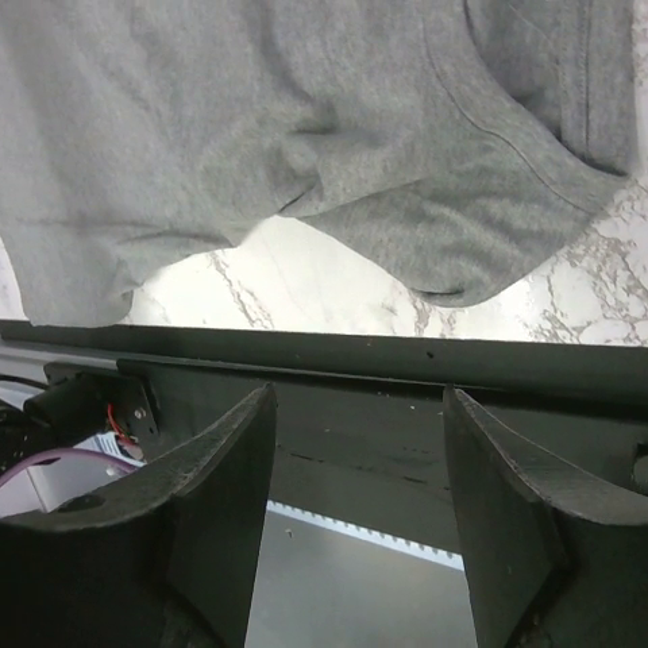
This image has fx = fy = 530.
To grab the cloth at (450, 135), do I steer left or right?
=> right
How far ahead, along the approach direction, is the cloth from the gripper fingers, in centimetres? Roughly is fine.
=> 13
